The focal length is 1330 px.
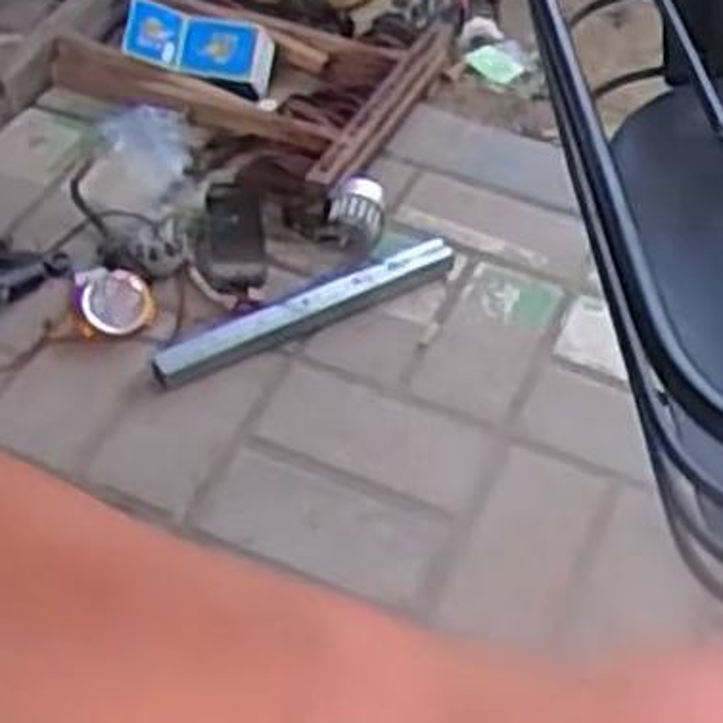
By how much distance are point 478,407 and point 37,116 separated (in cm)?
55.1

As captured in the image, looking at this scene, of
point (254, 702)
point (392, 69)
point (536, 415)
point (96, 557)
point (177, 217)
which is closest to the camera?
point (254, 702)

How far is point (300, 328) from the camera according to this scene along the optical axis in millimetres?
1147

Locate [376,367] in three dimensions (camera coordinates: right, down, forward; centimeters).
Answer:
(1.4, 0.5, 113.9)

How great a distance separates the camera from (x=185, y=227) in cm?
122.8

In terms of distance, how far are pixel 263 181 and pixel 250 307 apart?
0.488 feet

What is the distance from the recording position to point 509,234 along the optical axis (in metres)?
1.253

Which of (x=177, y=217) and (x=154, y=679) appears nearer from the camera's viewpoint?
(x=154, y=679)

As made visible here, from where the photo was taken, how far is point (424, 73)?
1365 mm

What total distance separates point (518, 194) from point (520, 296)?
14.8 centimetres

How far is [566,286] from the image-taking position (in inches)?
47.17

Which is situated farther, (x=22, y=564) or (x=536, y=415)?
(x=536, y=415)

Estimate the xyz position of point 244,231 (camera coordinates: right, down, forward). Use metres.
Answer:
(-0.105, -0.118, 1.206)

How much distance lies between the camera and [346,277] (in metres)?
1.174

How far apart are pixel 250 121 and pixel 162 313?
0.242 metres

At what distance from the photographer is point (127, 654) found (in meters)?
0.287

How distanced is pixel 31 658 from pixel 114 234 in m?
0.932

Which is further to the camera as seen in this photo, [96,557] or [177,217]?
[177,217]

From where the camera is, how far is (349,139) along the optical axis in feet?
4.153

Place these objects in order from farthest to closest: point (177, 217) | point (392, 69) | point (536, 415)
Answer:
point (392, 69) > point (177, 217) > point (536, 415)

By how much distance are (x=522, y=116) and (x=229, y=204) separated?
1.180ft

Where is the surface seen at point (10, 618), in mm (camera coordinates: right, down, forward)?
(-79, 58, 304)

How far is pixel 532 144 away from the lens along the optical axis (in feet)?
4.441
